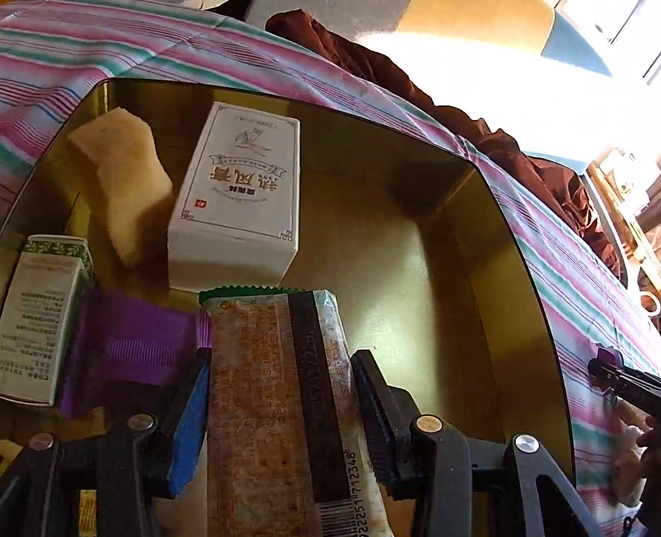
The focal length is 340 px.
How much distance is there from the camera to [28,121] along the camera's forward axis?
0.523 ft

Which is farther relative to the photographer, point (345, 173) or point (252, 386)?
point (345, 173)

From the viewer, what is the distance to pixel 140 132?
11.6 cm

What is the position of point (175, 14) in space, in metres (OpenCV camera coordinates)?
(-0.185, -0.328, 0.316)

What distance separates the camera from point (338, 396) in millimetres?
100

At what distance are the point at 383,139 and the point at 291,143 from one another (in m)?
0.084

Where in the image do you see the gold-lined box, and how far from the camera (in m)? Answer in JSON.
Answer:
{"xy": [497, 278], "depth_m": 0.221}

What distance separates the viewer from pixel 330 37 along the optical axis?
0.432m

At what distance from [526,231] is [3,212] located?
1.548ft

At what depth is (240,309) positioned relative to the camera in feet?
0.380

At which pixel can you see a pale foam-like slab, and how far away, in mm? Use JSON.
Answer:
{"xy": [123, 177], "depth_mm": 105}

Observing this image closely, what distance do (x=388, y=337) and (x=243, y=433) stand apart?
12.0 centimetres

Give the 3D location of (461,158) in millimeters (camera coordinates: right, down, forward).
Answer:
(103, -83, 242)

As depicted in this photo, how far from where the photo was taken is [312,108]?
7.86 inches

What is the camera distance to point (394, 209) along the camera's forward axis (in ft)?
0.837

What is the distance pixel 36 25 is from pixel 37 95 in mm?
217

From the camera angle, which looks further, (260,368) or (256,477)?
(260,368)

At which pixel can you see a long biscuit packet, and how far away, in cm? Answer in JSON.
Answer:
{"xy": [285, 428], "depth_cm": 9.1}

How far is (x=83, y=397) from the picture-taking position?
0.096 m

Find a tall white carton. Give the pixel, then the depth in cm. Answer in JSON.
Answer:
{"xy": [238, 188], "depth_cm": 13.9}

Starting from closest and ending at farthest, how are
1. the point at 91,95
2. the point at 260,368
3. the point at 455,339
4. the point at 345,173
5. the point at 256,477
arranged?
the point at 256,477 → the point at 260,368 → the point at 91,95 → the point at 455,339 → the point at 345,173
